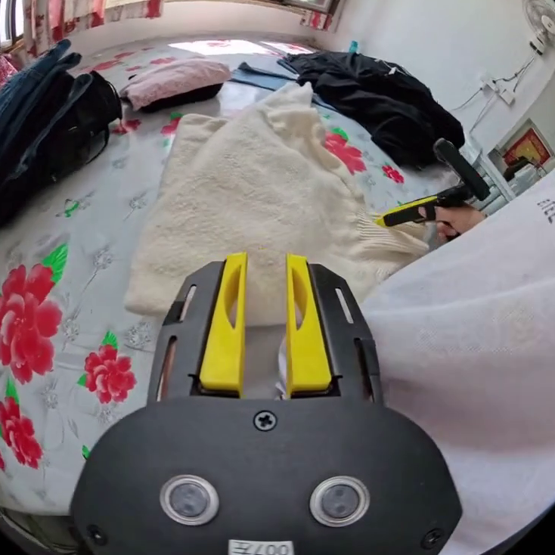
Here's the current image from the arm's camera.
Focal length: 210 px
The surface at 392,159 has a depth from the camera of 55.5 cm.
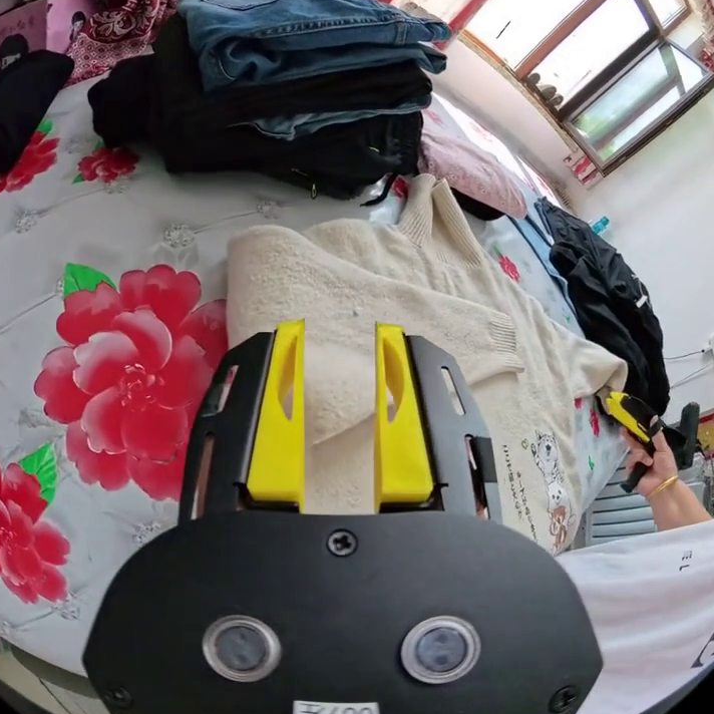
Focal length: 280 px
The surface at 299,135 has a depth from the camera of 25.1 cm.
